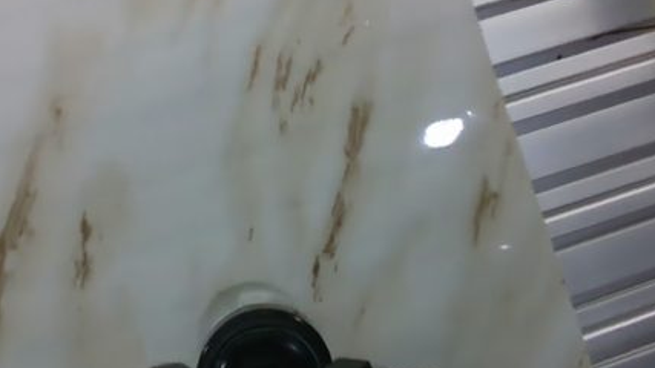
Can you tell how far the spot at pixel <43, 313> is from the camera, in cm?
40.5 cm.

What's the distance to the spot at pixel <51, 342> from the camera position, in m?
0.406 m.

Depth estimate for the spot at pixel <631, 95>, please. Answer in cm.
47.9 cm.

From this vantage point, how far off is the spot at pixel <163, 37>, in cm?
42.4 cm.

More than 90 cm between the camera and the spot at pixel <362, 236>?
No.

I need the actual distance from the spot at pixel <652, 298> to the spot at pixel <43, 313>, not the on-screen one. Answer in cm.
38.9 cm.

